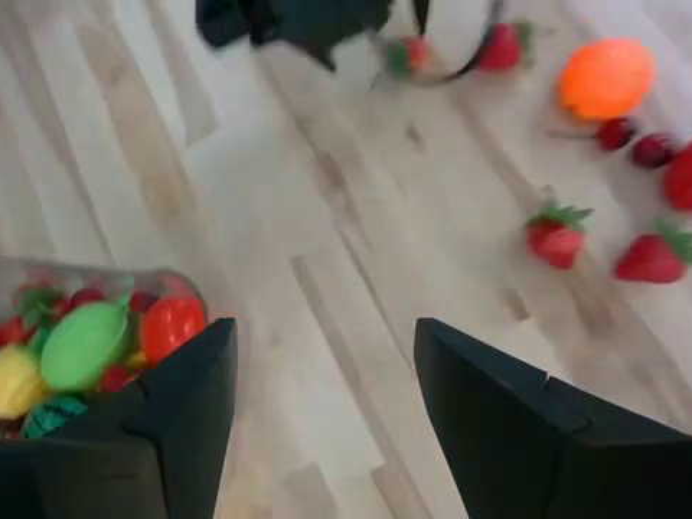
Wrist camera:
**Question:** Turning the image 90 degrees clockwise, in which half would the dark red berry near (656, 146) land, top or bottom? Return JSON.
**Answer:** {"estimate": "bottom"}

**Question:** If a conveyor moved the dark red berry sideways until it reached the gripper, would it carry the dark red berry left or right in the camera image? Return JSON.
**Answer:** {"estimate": "left"}

